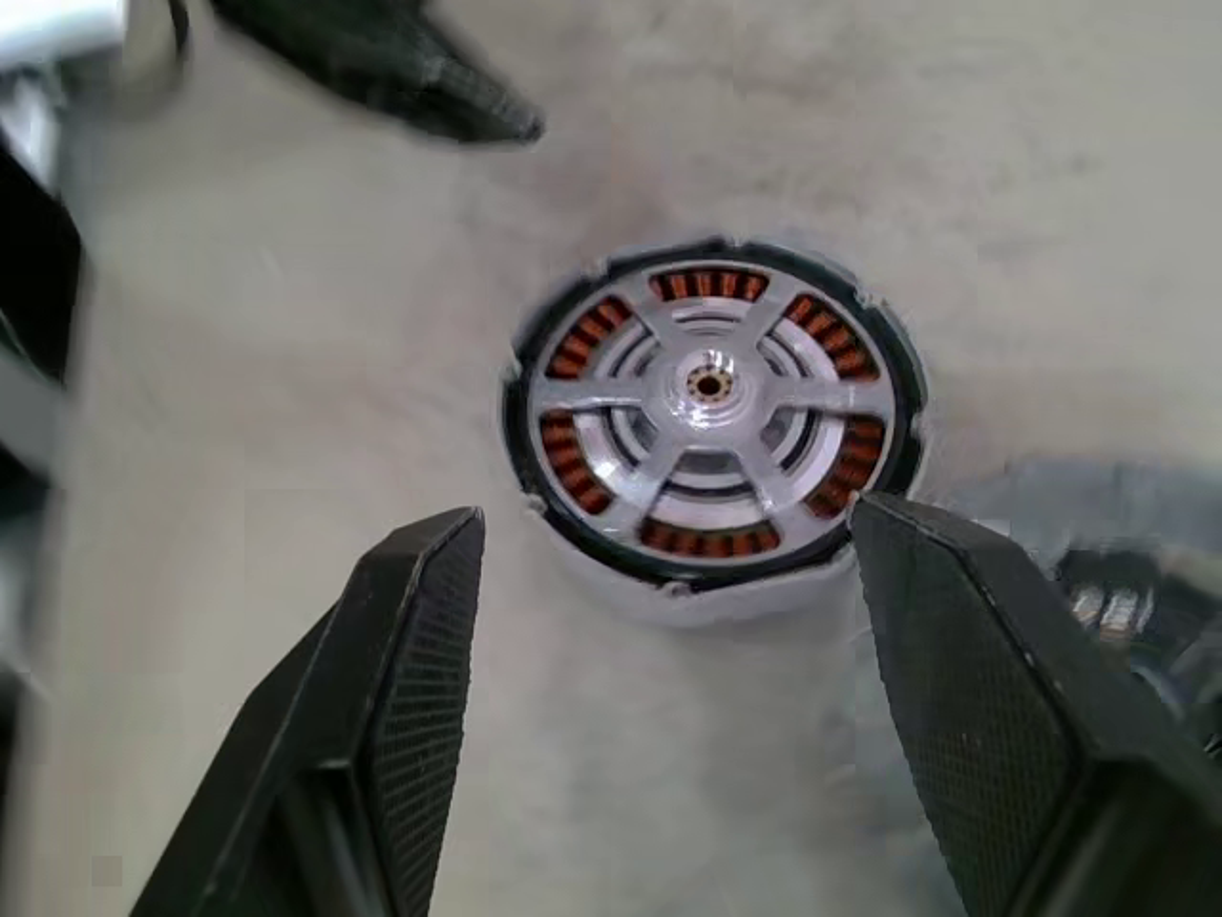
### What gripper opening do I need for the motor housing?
Approx. 9.5 centimetres

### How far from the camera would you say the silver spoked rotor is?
Approx. 17.7 centimetres

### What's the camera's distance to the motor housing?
Approx. 16.2 centimetres

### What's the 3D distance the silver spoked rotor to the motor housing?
Approx. 4.2 centimetres

